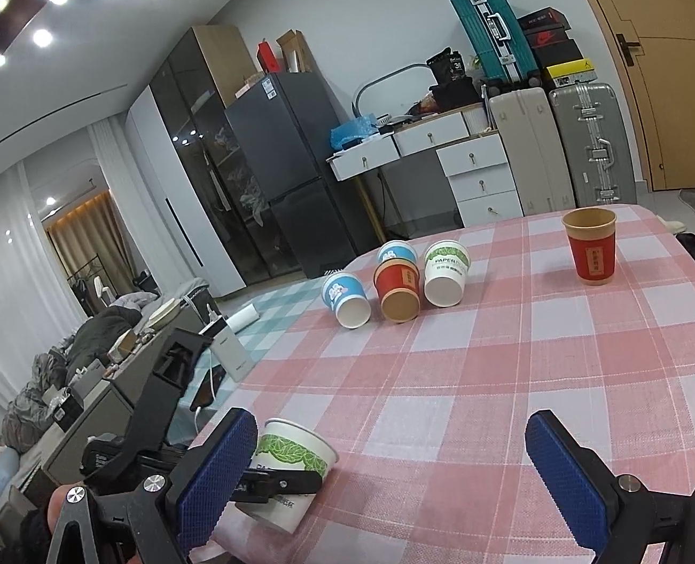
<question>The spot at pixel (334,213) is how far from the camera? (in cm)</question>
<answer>211.1 cm</answer>
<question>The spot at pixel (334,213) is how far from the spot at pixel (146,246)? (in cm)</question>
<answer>206.6 cm</answer>
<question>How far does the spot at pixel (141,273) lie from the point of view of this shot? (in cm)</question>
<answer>404.5 cm</answer>
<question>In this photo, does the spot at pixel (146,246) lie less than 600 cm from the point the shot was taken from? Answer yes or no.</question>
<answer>yes</answer>
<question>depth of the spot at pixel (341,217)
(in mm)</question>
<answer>2123 mm</answer>
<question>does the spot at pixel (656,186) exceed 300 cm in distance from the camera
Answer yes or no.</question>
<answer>no</answer>
